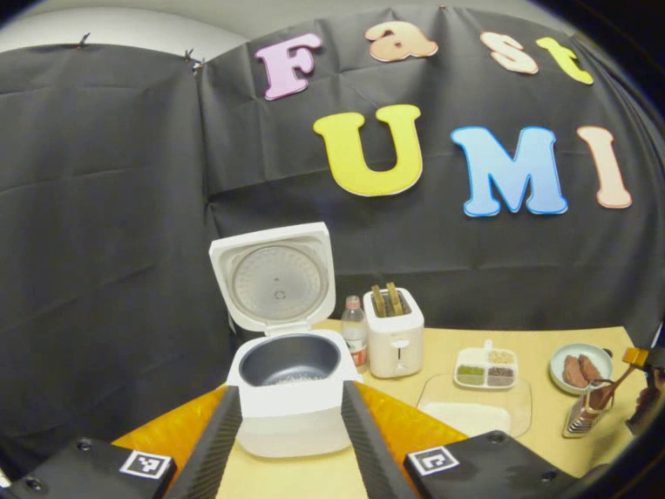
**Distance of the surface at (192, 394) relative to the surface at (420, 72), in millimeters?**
1628 mm

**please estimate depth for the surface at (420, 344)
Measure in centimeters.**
62.6 cm

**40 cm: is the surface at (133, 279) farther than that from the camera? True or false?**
True

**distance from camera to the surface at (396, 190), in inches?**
34.4 in

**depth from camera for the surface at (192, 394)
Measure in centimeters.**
89.0 cm

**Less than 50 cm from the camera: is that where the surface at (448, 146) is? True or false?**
False

